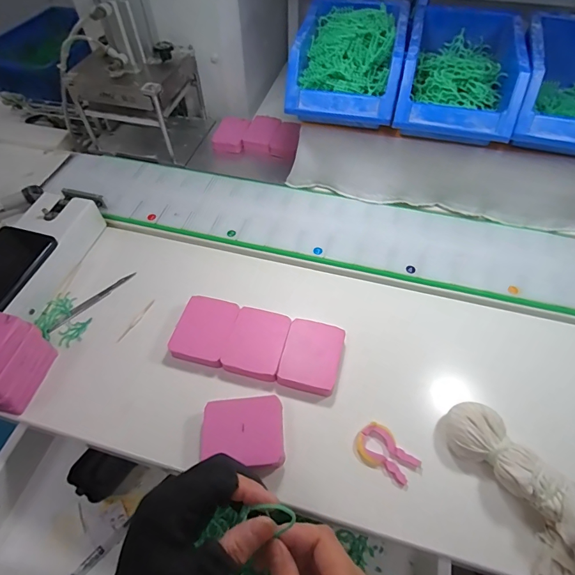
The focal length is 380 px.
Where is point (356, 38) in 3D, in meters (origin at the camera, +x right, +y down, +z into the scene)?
(0.080, -0.288, 0.439)

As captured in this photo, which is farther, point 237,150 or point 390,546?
point 237,150

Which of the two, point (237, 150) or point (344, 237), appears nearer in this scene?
point (344, 237)

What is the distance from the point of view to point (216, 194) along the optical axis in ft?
1.760

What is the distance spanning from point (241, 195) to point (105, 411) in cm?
32.1

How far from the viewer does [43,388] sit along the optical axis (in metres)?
0.390

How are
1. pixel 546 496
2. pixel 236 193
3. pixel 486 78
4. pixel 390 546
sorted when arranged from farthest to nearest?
pixel 236 193, pixel 486 78, pixel 390 546, pixel 546 496

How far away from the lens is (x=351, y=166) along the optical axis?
1.676 ft

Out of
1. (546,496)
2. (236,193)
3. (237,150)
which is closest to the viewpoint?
(546,496)

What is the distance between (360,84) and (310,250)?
19.7 centimetres

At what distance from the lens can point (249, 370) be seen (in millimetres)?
380

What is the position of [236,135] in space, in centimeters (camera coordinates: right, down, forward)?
(-8.2, -24.6, 61.3)

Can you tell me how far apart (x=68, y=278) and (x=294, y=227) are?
0.289 m

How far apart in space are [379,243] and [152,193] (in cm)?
32.5

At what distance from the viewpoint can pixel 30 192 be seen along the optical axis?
1.688 ft

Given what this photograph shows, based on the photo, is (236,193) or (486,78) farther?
(236,193)

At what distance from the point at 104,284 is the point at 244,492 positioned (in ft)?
1.041

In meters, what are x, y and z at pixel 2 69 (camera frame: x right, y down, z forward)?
(-0.505, -0.386, 0.672)

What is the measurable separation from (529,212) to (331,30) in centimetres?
33.6

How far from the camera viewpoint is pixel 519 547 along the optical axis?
30.4 centimetres

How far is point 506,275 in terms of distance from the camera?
44.3 centimetres

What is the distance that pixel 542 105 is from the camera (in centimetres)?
46.3

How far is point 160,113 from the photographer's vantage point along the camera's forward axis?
0.530 meters
